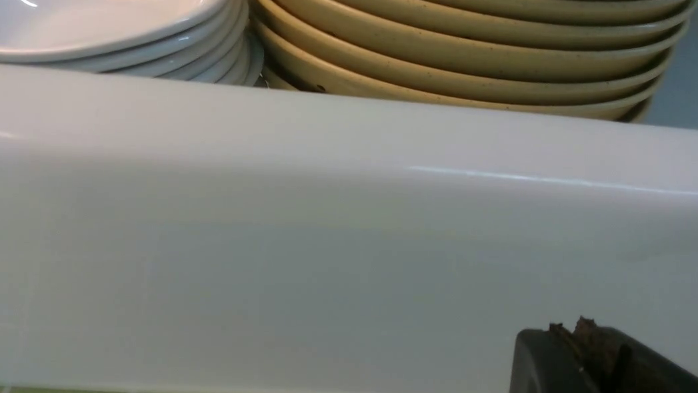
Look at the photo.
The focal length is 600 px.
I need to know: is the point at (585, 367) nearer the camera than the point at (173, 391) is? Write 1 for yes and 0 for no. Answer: 1
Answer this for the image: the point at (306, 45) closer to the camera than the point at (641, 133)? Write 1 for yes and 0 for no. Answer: 0
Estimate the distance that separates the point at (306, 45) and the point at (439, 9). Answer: approximately 6.7 centimetres
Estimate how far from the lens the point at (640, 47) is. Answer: approximately 25.9 centimetres
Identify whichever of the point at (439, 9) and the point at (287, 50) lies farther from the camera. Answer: the point at (287, 50)
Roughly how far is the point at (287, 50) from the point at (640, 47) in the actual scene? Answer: approximately 15.5 centimetres
